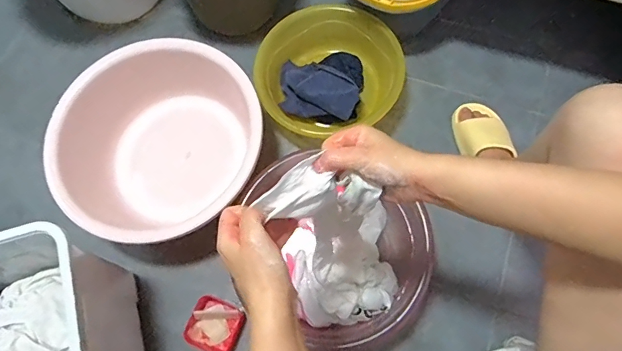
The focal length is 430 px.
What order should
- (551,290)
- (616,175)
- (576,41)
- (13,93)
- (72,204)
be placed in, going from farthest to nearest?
(13,93) → (576,41) → (72,204) → (551,290) → (616,175)

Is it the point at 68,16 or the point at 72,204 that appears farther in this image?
the point at 68,16

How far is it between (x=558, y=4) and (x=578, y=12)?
0.131 ft

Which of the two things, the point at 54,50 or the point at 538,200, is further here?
the point at 54,50

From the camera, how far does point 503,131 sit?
2.773ft

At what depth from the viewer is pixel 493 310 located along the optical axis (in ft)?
2.592

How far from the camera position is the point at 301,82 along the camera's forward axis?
0.862 meters

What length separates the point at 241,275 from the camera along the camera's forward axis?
389 millimetres

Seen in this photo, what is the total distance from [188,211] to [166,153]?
0.427ft

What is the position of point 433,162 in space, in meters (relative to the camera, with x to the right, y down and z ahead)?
(0.115, -0.013, 0.398)

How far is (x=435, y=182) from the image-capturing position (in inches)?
15.45

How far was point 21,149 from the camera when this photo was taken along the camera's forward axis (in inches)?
36.39

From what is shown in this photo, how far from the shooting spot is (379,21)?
0.853 metres

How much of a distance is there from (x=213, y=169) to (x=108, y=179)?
203 mm

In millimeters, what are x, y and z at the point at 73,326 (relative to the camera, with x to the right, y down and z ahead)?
(-300, 189, 558)

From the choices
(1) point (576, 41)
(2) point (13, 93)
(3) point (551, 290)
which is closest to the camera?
(3) point (551, 290)

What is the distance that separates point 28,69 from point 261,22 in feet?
1.806

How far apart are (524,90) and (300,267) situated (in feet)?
1.982

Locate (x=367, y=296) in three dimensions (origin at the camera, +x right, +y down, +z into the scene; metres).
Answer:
(0.094, 0.201, 0.722)

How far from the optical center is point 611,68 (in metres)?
0.871

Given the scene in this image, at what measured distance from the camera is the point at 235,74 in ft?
2.607

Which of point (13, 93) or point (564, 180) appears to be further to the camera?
point (13, 93)

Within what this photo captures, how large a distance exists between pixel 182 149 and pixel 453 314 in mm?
633
